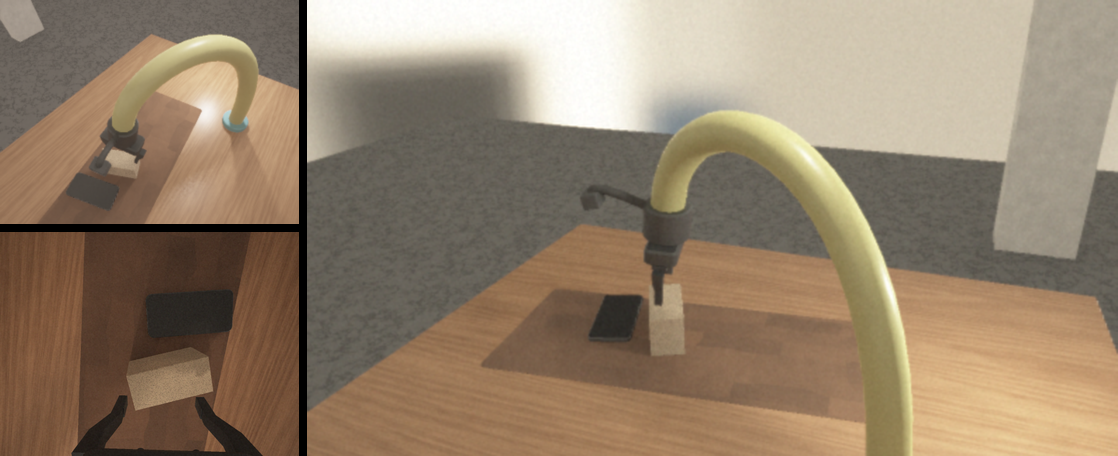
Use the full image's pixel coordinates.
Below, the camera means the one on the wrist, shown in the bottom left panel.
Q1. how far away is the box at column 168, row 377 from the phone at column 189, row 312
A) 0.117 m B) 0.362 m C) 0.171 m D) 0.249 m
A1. A

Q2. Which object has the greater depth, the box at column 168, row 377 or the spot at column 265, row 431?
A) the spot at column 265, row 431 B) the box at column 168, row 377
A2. A

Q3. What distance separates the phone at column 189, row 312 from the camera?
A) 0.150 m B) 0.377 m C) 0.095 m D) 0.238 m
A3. D

